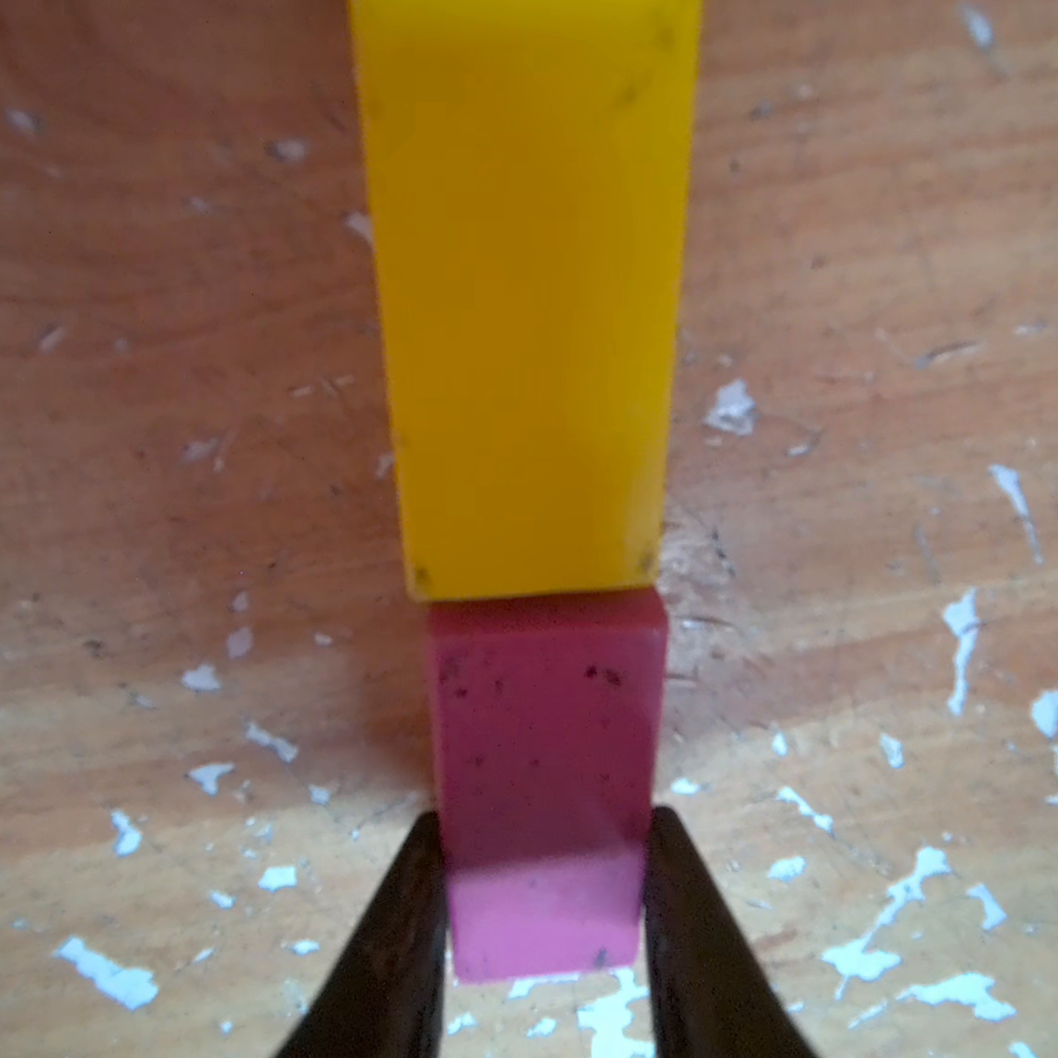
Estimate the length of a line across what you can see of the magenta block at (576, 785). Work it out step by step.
Real size: about 2.8 cm
Edge pixels: (437, 793), (653, 781)
Size in the image = sqrt((653 - 437)^2 + (793 - 781)^2) = 216 px
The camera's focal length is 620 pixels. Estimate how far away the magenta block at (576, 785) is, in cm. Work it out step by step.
Depth = focal length * real size / size in the image = 620 * 2.8 / 216 = 8.0 cm
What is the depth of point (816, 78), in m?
0.064
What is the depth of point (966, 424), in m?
0.081
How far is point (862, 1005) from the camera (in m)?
0.131
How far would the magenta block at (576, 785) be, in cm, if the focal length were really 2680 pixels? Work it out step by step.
Depth = focal length * real size / size in the image = 2680 * 2.8 / 216 = 34.7 cm
